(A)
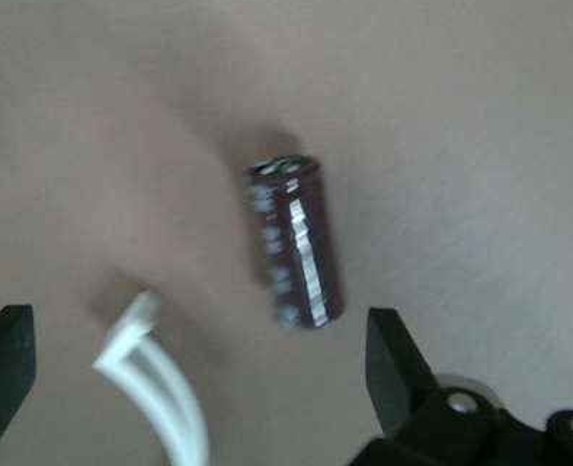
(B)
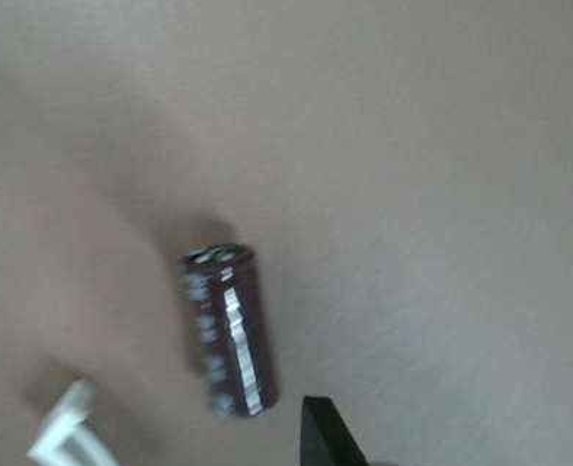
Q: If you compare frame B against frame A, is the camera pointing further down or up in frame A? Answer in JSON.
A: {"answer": "down"}
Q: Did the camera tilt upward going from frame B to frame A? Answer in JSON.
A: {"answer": "no"}
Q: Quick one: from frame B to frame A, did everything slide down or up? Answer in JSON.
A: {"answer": "up"}
